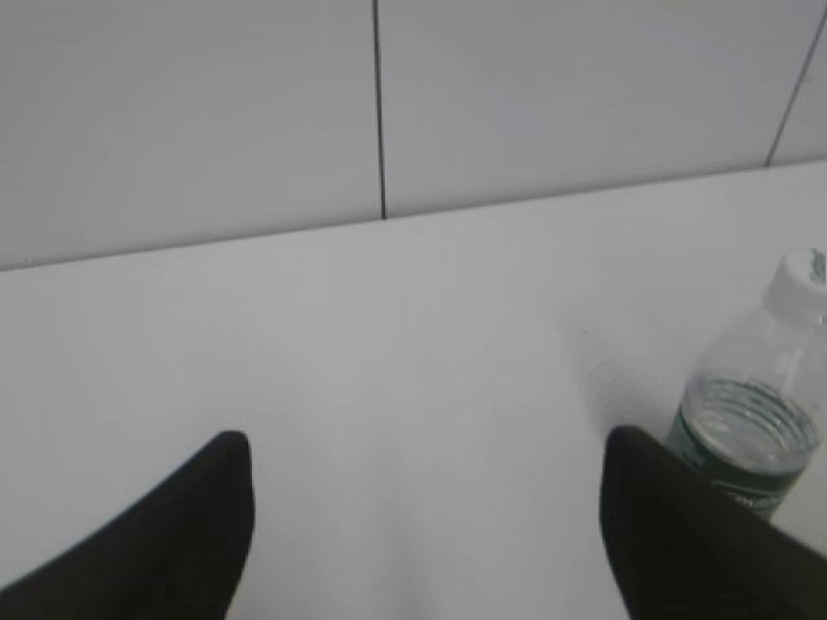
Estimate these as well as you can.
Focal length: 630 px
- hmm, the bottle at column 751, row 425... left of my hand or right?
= right
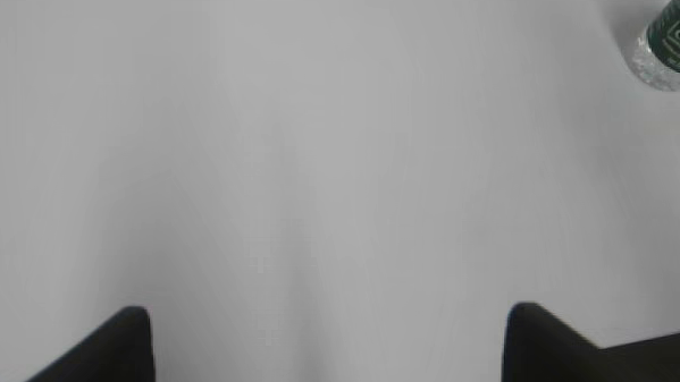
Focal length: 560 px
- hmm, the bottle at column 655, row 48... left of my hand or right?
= right
